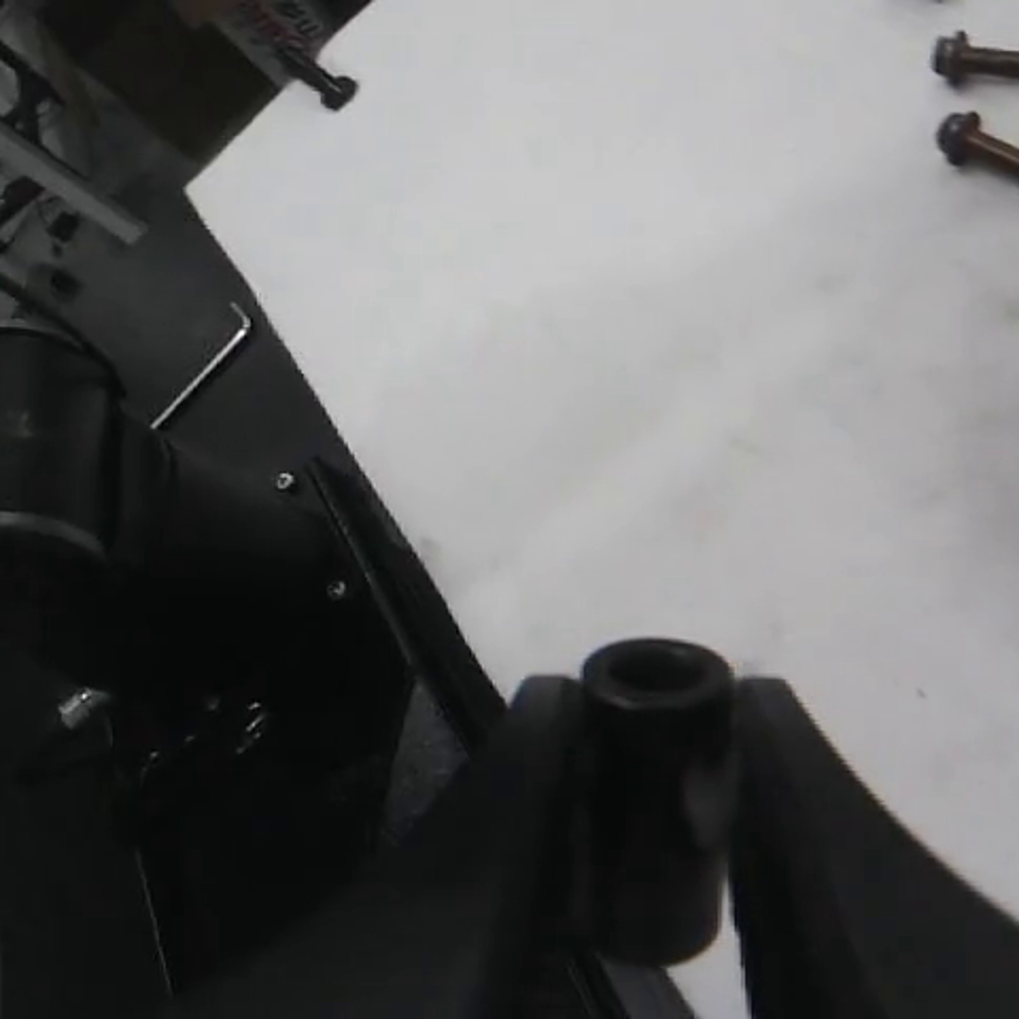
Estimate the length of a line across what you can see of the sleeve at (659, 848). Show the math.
Real size ≈ 3.4 cm
Opposite edges: (659, 640), (659, 964)
Apparent size = 964 - 640 = 324 px
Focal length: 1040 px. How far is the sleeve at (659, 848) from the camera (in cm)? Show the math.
Distance from the camera = focal length · real size / apparent size = 1040 · 3.4 / 324 = 10.9 cm
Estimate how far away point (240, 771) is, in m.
0.43
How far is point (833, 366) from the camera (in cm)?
39.1
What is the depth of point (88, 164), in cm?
245.9
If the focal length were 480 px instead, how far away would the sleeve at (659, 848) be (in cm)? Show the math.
Distance from the camera = focal length · real size / apparent size = 480 · 3.4 / 324 = 5.0 cm
